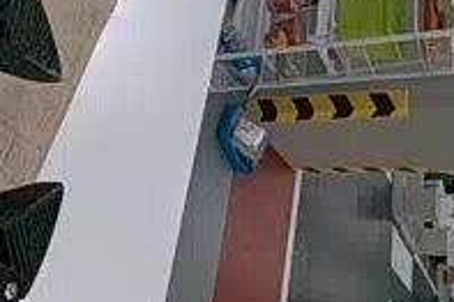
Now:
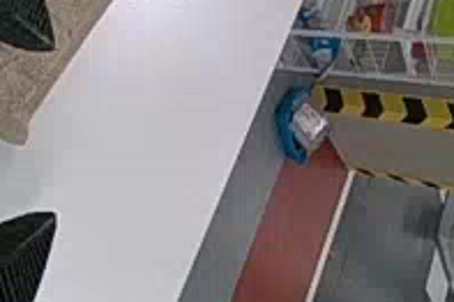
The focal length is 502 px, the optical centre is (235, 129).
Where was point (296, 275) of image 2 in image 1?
[266, 280]
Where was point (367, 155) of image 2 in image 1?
[309, 154]
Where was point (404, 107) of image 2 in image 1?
[332, 104]
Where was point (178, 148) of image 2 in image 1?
[141, 195]
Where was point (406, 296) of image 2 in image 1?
[375, 277]
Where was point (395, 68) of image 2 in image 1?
[316, 71]
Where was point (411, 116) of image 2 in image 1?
[339, 112]
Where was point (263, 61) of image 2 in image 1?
[192, 112]
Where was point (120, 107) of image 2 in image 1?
[94, 175]
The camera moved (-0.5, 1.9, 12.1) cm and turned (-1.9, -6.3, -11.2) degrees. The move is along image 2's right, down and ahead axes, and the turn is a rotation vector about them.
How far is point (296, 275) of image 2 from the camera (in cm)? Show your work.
Same point in image 1: (266, 280)
Lens distortion: small
Corrected for the turn = (266, 280) rotated by (1.9, 6.3, 11.2) degrees = (293, 272)
Disparity in x = 293 - 296 = -3 px, too small to triangulate
Depth by eye ≈ 273.9 cm
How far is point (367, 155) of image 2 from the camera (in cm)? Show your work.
Same point in image 1: (309, 154)
Lens distortion: small
Corrected for the turn = (309, 154) rotated by (1.9, 6.3, 11.2) degrees = (361, 157)
Disparity in x = 361 - 367 = -6 px, too small to triangulate
Depth by eye ≈ 271.5 cm
